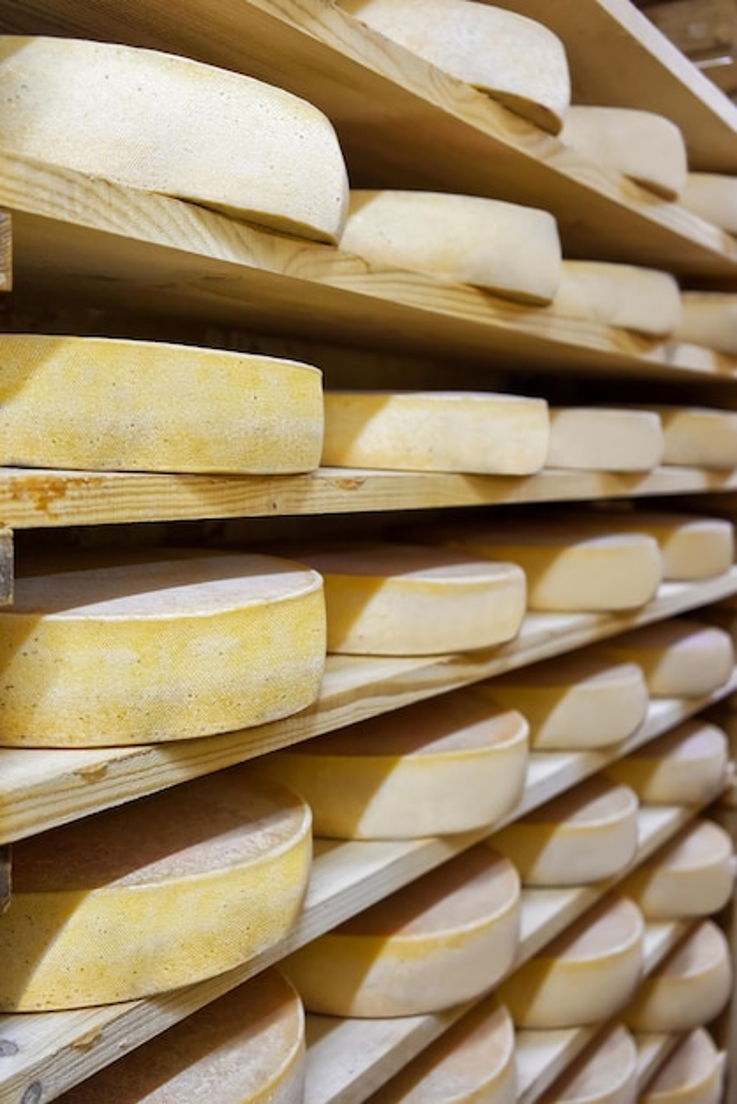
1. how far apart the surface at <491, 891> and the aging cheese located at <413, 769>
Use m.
0.289 m.
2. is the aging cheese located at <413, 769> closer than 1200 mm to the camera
No.
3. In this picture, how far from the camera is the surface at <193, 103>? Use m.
1.662 m.
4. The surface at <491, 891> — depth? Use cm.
236.0 cm.
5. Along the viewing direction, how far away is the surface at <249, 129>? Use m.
1.697 m.
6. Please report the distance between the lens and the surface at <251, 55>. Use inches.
72.8 in.
